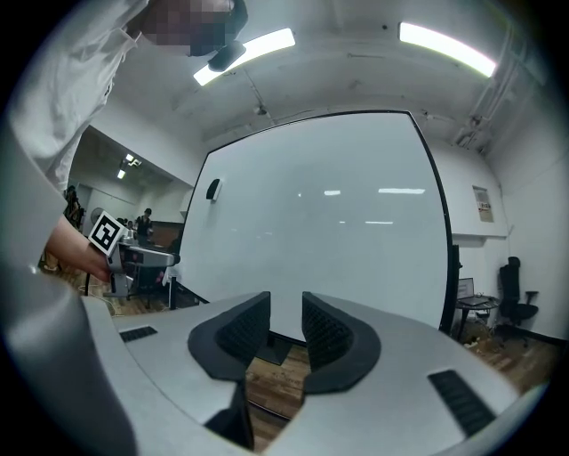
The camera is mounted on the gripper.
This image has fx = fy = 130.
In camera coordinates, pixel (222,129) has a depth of 228 cm.
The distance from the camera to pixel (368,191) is 37 cm.
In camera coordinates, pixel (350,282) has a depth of 33 cm.
